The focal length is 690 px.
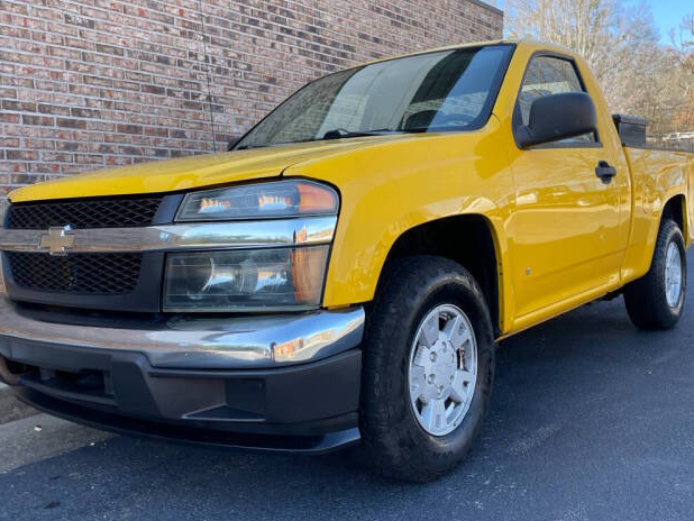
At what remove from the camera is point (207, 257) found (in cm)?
227

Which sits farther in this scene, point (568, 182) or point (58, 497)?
point (568, 182)

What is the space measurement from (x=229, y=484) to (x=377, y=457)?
70 centimetres

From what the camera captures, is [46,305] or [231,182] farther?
[46,305]

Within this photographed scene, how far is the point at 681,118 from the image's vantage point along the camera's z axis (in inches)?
2064

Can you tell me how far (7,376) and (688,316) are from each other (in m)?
5.11

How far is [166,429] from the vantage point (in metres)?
2.37

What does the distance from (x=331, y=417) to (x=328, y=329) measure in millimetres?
304

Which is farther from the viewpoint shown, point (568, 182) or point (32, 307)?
point (568, 182)

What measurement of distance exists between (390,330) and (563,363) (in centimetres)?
244

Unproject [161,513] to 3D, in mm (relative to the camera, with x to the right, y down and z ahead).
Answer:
(-699, 954, 2579)

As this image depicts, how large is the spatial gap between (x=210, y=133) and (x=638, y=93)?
140ft

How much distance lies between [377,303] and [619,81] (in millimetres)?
42364

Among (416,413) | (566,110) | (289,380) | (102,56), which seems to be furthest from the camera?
(102,56)

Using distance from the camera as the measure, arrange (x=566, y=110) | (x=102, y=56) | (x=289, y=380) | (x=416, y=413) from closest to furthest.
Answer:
(x=289, y=380) → (x=416, y=413) → (x=566, y=110) → (x=102, y=56)

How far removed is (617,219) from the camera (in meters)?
4.10

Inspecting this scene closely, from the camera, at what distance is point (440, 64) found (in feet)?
12.1

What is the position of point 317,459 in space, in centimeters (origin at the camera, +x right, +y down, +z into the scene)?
(-13, 88, 301)

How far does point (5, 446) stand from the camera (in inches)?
134

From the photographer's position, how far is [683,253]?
5.37 m

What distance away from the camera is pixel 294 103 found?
170 inches

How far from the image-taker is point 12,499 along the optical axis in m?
2.78

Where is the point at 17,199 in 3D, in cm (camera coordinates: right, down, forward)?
(-137, -25, 292)
